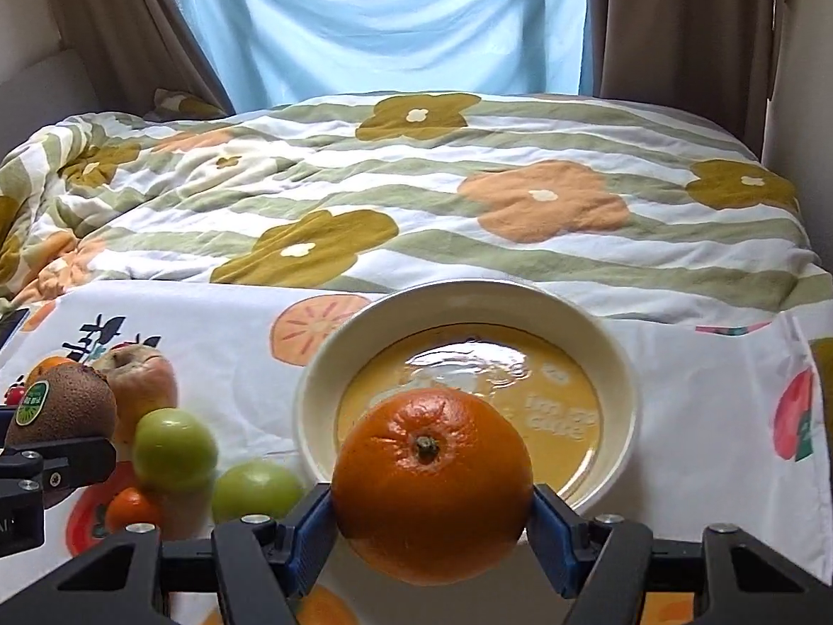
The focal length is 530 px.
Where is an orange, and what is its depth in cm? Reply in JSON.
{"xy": [430, 488], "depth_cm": 11.4}
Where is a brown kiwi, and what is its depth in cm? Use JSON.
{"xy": [68, 402], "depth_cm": 16.7}
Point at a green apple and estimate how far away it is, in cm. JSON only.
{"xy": [174, 446], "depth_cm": 27.6}
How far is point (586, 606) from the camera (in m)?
0.067
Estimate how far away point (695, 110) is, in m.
1.183
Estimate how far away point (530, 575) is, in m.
0.250
